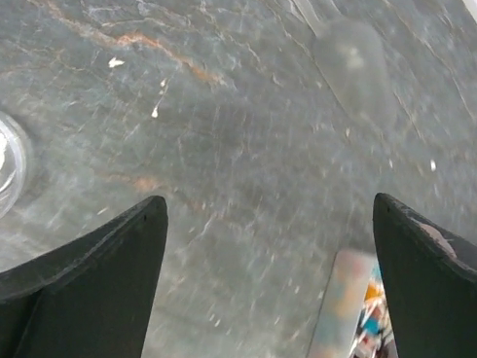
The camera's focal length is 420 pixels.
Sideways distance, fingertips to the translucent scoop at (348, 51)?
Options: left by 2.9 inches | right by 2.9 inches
right by 2.9 inches
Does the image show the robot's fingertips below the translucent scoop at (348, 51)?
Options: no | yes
yes
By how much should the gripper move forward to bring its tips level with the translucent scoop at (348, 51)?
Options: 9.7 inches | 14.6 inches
9.7 inches
